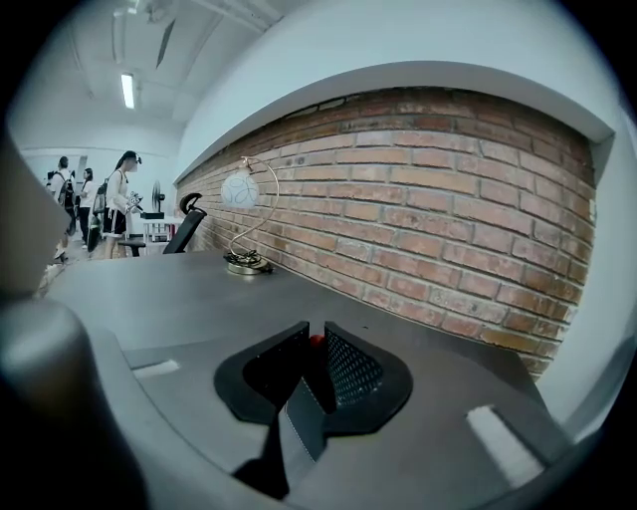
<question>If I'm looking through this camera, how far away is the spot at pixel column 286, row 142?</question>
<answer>Estimated at 58.2 cm.</answer>
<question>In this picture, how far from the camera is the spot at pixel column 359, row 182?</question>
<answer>It's roughly 42.2 cm from the lens.</answer>
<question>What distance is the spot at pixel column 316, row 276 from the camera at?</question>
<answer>53.0 cm from the camera.</answer>
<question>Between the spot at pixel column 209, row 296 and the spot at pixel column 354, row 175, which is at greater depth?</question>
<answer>the spot at pixel column 354, row 175</answer>
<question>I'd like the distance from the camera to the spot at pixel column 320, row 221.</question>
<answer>It's roughly 50.8 cm from the lens.</answer>
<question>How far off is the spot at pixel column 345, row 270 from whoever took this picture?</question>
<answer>About 46.5 cm.</answer>
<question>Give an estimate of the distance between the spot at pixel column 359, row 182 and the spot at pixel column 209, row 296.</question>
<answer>About 52.2 cm.</answer>
